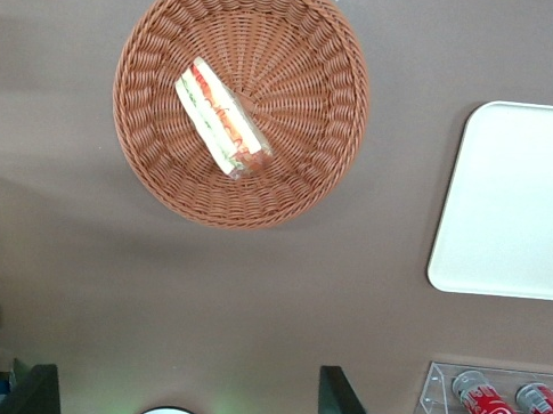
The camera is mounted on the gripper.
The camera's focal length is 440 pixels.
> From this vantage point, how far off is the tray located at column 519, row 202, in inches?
23.5 inches
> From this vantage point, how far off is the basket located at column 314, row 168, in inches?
22.0 inches
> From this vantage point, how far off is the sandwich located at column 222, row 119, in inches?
18.5 inches
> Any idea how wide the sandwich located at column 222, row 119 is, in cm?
5.5 centimeters
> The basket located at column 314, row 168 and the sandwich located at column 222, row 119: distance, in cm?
15.0 centimeters
